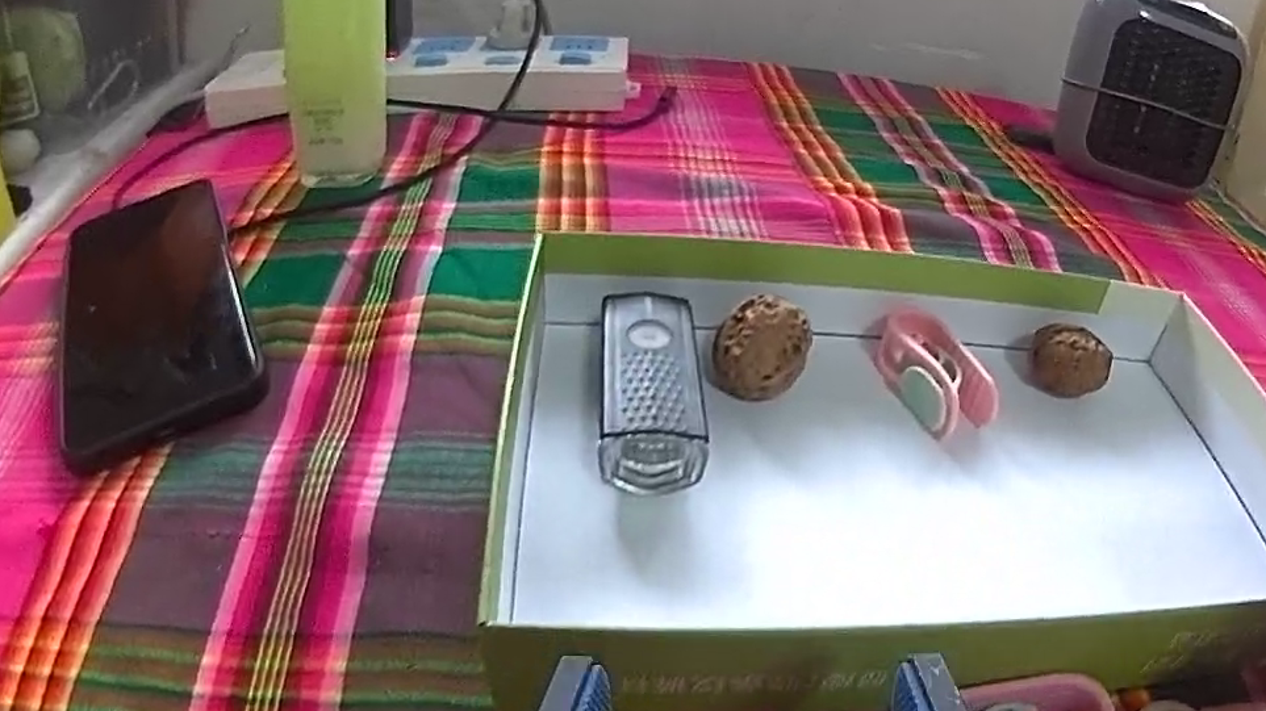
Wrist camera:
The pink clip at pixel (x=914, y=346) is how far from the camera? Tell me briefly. 24.8 centimetres from the camera.
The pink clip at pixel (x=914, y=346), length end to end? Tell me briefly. 4.6 centimetres or so.
